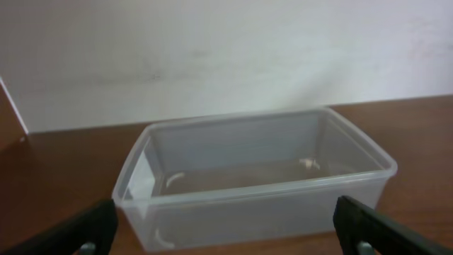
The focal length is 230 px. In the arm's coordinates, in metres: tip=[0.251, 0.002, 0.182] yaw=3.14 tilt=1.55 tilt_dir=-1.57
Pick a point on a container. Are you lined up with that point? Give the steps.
Container: pixel (231, 179)
Going straight down, the gripper lands: below the image
Offset right in the image: about -0.005 m
Offset up in the image: about 0.246 m
Image right, in the arm's axes = (cos(yaw), sin(yaw)) = (cos(3.14), sin(3.14)) = (-1.000, 0.002)
Image up, in the arm's axes = (-sin(yaw), cos(yaw)) = (-0.002, -1.000)
Move = offset right * image right + offset up * image up = -0.005 * (-1.000, 0.002) + 0.246 * (-0.002, -1.000) = (0.005, -0.246) m
New position = tip + move = (0.251, 0.002) + (0.005, -0.246) = (0.256, -0.244) m
Distance to move = sqrt(0.005^2 + (-0.246)^2) = 0.246 m
Lined up (within 0.02 m)? 0.246 >= 0.02, so no
